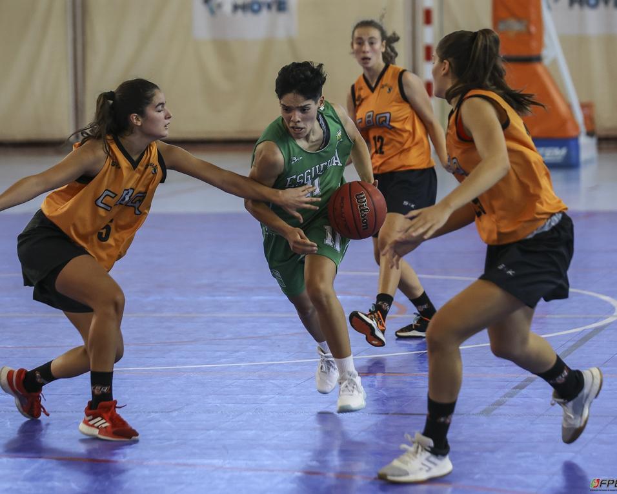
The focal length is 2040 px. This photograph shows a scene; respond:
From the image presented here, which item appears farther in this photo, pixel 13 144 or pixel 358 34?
pixel 13 144

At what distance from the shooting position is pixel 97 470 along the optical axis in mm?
7156

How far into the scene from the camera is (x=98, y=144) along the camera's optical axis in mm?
8008

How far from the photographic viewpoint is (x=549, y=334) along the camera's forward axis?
11.0m

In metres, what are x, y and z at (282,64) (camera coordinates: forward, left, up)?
(33.31, 0.43, 2.99)

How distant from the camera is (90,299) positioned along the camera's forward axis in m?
7.75

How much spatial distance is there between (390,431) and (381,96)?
4364mm

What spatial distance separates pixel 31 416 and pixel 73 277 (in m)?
0.90

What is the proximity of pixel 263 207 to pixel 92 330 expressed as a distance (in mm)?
1142

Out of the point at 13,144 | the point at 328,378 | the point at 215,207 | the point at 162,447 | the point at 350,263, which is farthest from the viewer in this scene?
the point at 13,144

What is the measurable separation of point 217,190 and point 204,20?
7313mm

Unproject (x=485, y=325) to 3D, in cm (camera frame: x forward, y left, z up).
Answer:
(671, -58, -26)

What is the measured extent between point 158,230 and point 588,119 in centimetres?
1085

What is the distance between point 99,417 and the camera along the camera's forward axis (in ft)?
25.7

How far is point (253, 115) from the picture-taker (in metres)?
33.5

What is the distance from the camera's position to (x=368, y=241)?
18.1m

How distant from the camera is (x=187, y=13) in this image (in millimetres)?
33250

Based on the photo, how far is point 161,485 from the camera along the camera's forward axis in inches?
269

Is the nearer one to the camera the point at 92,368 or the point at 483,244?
the point at 92,368

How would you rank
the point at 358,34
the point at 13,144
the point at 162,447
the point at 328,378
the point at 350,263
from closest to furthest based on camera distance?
the point at 162,447, the point at 328,378, the point at 358,34, the point at 350,263, the point at 13,144

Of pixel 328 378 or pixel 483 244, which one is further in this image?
pixel 483 244

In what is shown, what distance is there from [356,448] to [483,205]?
108 cm

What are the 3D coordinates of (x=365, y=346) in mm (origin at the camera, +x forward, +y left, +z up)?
(10992, -308, -536)
